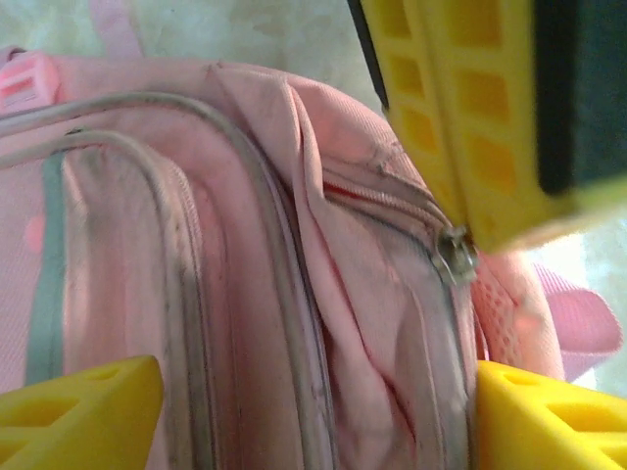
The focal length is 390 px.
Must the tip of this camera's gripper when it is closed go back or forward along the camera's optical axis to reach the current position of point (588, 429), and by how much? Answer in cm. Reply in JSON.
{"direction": "back", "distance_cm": 2.4}

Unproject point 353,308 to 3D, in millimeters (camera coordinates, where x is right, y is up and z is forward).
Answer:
(12, -19, 102)

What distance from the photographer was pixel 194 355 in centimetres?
10.8

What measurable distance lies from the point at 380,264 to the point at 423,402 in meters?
0.033

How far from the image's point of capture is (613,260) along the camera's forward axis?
0.163 meters

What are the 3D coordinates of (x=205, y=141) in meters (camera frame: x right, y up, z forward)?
(-0.036, 0.034, 0.137)

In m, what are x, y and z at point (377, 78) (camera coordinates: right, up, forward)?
(0.015, 0.034, 0.082)

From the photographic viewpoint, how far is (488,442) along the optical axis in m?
0.083

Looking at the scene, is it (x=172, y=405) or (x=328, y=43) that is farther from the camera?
(x=328, y=43)

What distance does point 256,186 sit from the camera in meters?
0.125

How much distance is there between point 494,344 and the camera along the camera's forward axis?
4.11 inches

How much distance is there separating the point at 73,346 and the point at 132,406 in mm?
51

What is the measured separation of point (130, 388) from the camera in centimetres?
8.2

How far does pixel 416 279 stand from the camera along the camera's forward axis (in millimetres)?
90

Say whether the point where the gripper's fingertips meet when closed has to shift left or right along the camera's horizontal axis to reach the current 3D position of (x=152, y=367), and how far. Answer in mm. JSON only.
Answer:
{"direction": "left", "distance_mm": 38}

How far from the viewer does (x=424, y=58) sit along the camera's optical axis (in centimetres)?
6.1

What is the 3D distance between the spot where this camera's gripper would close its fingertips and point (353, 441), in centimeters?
2.2

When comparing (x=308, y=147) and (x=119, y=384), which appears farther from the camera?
(x=308, y=147)

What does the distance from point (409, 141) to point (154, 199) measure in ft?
0.261

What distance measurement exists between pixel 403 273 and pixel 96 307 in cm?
9.7

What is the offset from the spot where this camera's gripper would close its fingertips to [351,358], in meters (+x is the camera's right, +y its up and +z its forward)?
(0.011, 0.003, 0.005)

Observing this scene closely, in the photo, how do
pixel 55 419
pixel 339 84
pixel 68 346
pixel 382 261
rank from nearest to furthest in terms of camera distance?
pixel 55 419
pixel 382 261
pixel 68 346
pixel 339 84

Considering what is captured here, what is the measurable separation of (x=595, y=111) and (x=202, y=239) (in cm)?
10.5

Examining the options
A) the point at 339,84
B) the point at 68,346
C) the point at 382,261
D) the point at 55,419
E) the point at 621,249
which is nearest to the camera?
the point at 55,419

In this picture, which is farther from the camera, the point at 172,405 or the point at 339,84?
the point at 339,84

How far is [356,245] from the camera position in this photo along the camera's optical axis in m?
0.100
